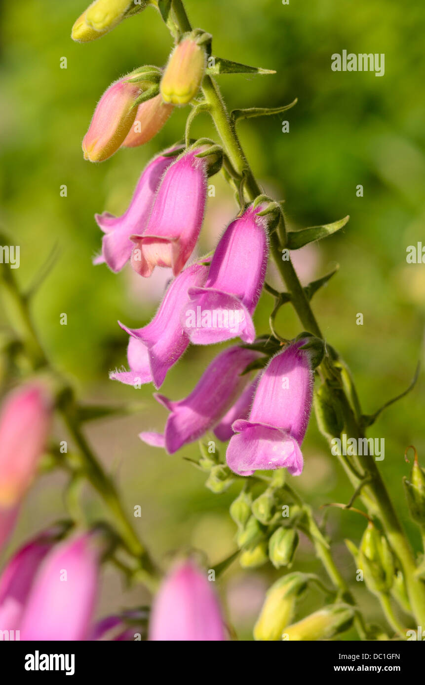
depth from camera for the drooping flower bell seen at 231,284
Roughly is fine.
The camera is 36 centimetres from the drooping flower bell seen at 231,284.
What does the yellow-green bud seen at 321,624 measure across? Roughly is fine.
Just about 1 centimetre.
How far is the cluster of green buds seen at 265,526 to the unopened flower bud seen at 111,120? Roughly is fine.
Roughly 14 centimetres in a straight line.
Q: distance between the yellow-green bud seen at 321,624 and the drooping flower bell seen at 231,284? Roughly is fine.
About 12 centimetres apart.
